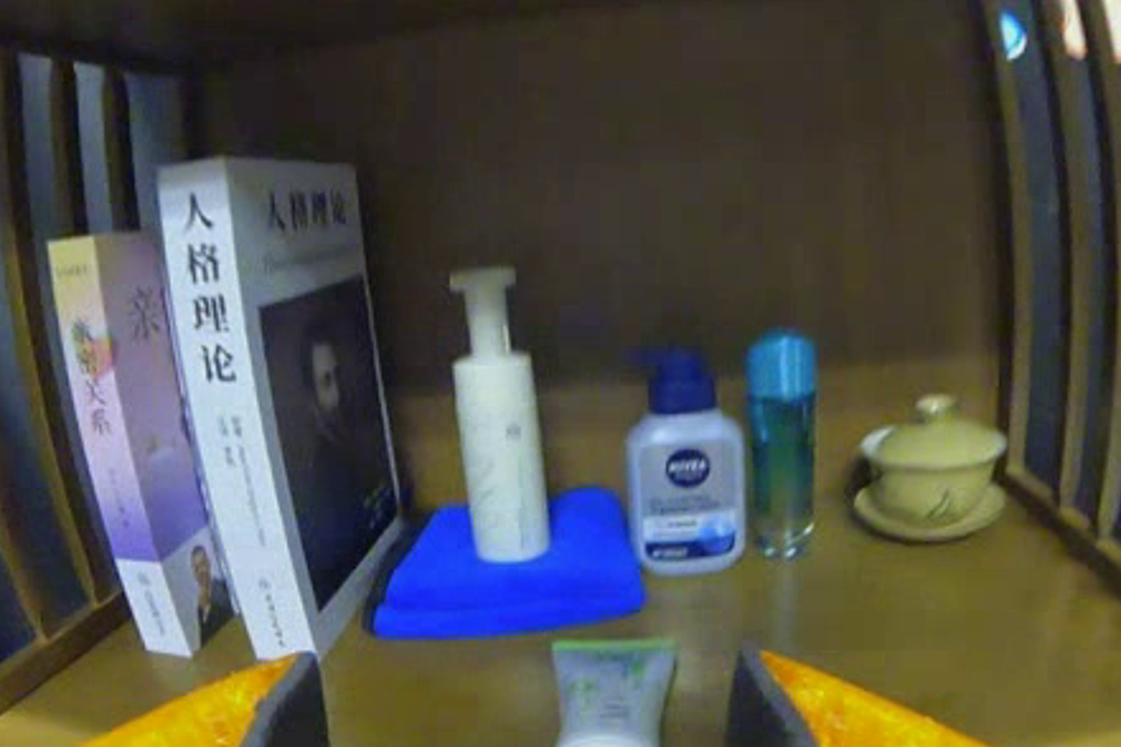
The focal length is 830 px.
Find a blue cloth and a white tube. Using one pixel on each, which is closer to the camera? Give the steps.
Blue cloth: at (570, 588), depth ≈ 38.9 cm
White tube: at (613, 677), depth ≈ 28.5 cm
Depths: 28.5 < 38.9
Closer: white tube
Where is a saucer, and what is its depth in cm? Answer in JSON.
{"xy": [987, 511], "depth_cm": 41.3}
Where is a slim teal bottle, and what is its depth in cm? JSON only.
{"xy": [784, 351], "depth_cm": 40.8}
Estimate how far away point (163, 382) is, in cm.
37.4
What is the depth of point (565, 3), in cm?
46.6
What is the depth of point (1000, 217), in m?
0.463
